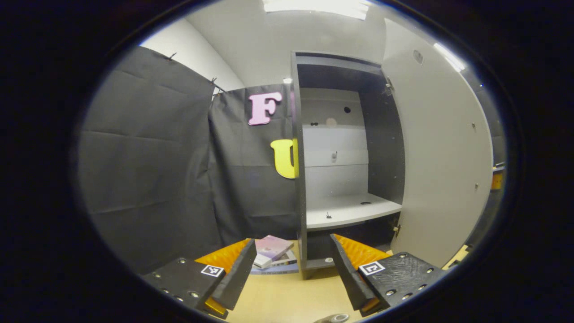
closer: the spot at pixel column 361, row 206 or the spot at pixel column 370, row 158 - the spot at pixel column 361, row 206
less depth (the spot at pixel column 254, row 158 vs the spot at pixel column 371, row 161) - the spot at pixel column 371, row 161
the spot at pixel column 272, row 106 camera distance - 40 in
distance camera to the spot at pixel column 320, row 260 - 15 in
